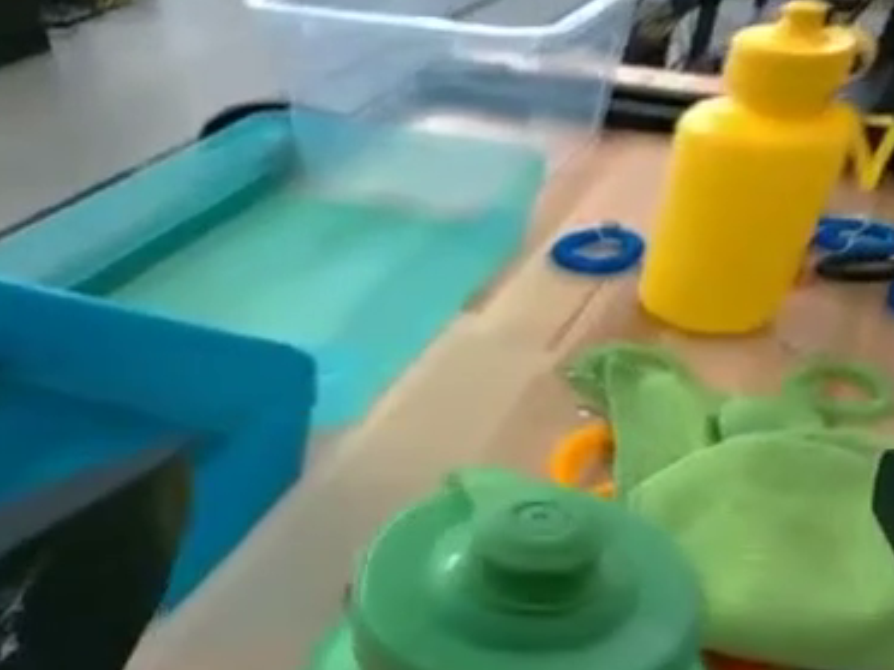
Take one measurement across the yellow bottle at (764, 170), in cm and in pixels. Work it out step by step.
Physical size ≈ 17.8 cm
Opposite edges: (665, 320), (857, 32)
Size in the image = √((857 − 665)² + (320 − 32)²) = 346 px
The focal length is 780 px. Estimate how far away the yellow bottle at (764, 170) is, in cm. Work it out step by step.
Distance = focal length × physical size ÷ size in the image = 780 × 17.8 ÷ 346 = 40.1 cm
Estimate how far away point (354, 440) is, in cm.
40.2
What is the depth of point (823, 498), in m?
0.321
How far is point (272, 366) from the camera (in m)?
0.366
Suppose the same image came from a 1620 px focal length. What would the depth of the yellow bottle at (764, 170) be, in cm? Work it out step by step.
Distance = focal length × physical size ÷ size in the image = 1620 × 17.8 ÷ 346 = 83.3 cm
